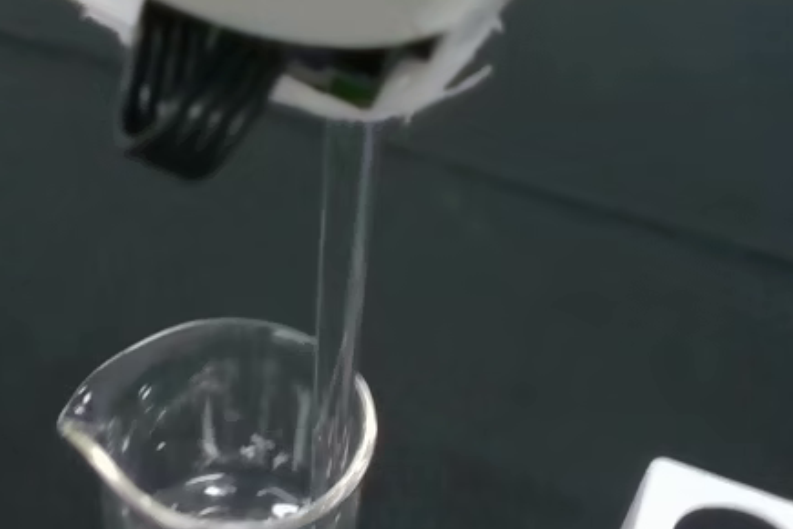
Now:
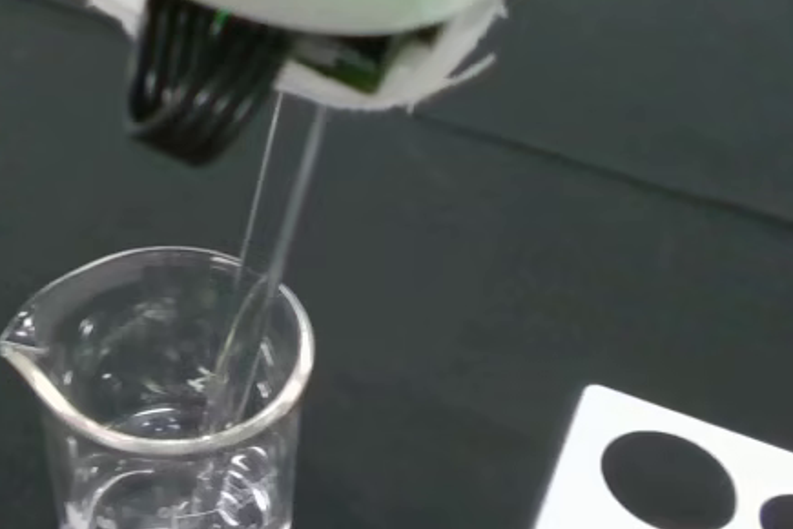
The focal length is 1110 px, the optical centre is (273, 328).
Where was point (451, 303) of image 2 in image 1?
[493, 358]
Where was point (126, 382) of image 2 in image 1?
[180, 450]
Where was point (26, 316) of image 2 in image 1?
[85, 392]
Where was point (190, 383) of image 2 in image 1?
[243, 451]
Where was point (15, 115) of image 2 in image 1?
[50, 170]
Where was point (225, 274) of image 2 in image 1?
[286, 348]
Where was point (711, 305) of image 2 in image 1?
[756, 358]
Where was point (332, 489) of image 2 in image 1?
out of view
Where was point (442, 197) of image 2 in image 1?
[479, 249]
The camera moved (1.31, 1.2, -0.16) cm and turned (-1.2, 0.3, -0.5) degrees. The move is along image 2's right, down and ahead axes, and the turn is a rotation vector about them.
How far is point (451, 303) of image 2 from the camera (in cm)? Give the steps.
Match in image 1: (493, 358)
Lens distortion: small
Corrected for the turn = (493, 358) rotated by (1.2, -0.3, 0.5) degrees = (487, 337)
Shift in x = 487 - 451 = 36 px
Pixels from centre = 487 - 273 = 214 px
Depth = (focal length * move right - pixels from centre * move ahead) / shift = (1110 * 1.31 - 214 * (-0.16)) / 36 = (1454.1 - (-34.24)) / 36 = 1488.34 / 36 = 41.3 cm
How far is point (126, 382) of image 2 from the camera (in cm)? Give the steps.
Match in image 1: (180, 450)
Lens distortion: small
Corrected for the turn = (180, 450) rotated by (1.2, -0.3, 0.5) degrees = (173, 426)
Shift in x = 173 - 126 = 47 px
Pixels from centre = 173 - 273 = -100 px
Depth = (focal length * move right - pixels from centre * move ahead) / shift = (1110 * 1.31 - (-100) * (-0.16)) / 47 = (1454.1 - 16) / 47 = 1438.1 / 47 = 30.6 cm
